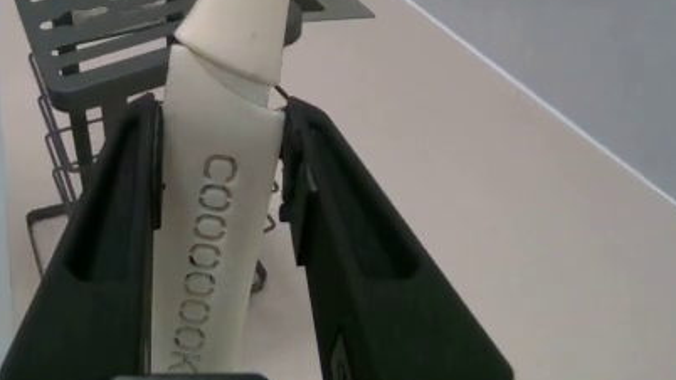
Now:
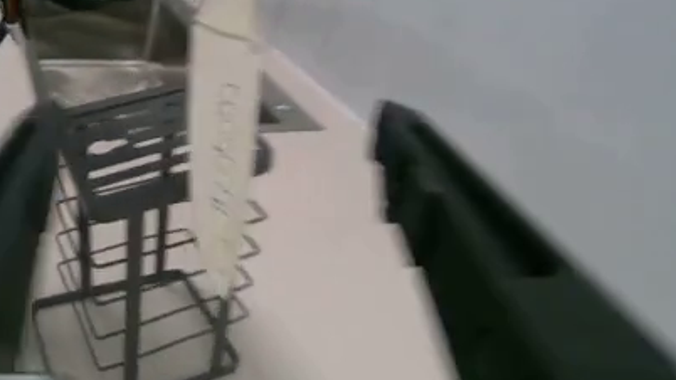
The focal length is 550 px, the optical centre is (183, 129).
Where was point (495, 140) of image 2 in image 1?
[587, 20]
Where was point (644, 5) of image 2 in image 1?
out of view
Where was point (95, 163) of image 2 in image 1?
[67, 38]
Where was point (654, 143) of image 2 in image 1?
out of view
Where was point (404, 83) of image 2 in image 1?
out of view
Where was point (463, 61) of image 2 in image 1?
out of view
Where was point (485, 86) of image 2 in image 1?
out of view
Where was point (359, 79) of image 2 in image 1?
out of view
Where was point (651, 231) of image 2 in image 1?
out of view
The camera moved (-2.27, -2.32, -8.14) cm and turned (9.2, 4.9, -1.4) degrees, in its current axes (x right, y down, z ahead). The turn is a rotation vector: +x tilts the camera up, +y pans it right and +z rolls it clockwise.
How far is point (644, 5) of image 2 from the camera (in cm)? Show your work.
Match in image 1: out of view, so can't triangulate
Depth by eye ≈ 51.6 cm
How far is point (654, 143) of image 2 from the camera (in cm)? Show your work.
Match in image 1: out of view, so can't triangulate
Depth by eye ≈ 51.4 cm
